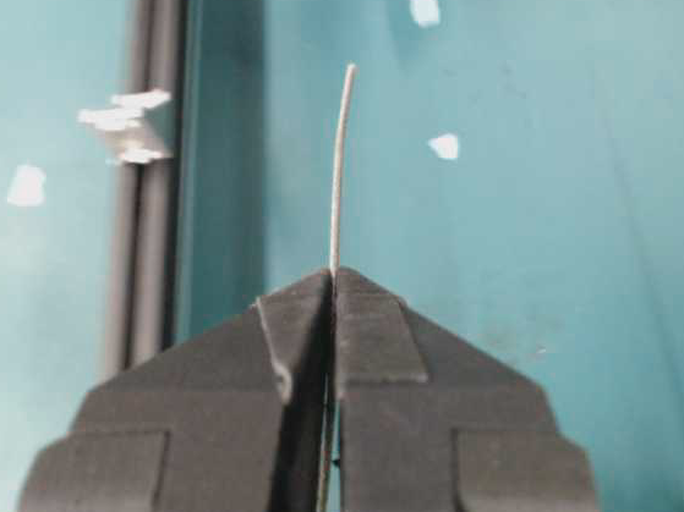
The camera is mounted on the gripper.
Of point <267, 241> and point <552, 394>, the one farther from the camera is point <267, 241>.
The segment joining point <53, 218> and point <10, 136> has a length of 5.0 centimetres.
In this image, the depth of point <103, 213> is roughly 33.0 centimetres.
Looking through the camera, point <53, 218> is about 33.3 centimetres away.
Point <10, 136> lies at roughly 35.5 centimetres from the camera.
